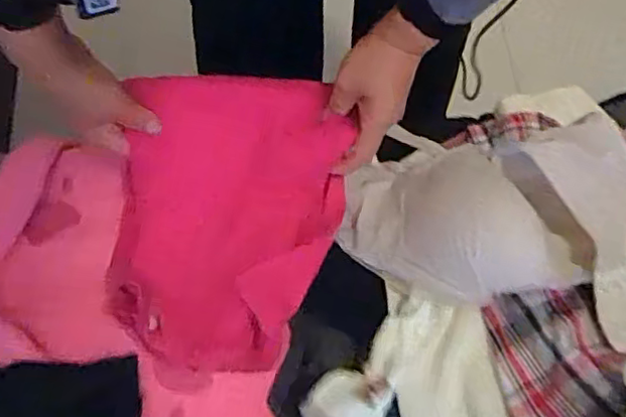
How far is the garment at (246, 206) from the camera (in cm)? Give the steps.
Endpoints: (232, 77), (232, 371)
Actual span: about 25.5 cm
Apparent span = 371 - 77 = 294 px
Focal length: about 640 px
Depth = focal length * actual span / apparent span = 640 * 25.5 / 294 = 55.5 cm
